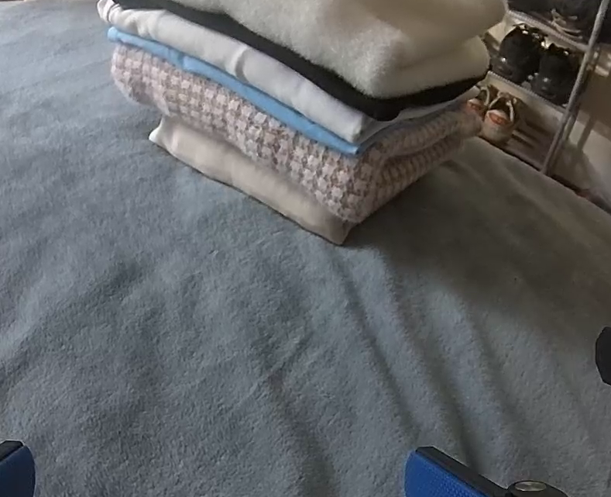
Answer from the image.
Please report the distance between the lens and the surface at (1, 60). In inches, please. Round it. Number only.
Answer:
27
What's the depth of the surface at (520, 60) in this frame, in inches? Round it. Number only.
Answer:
48
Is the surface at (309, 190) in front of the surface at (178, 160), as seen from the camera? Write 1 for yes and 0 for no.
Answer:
1
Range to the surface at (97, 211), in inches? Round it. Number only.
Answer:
18
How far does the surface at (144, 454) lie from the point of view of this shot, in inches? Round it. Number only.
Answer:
12
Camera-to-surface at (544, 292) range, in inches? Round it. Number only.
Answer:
19
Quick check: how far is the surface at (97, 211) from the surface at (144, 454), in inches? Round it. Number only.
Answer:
9
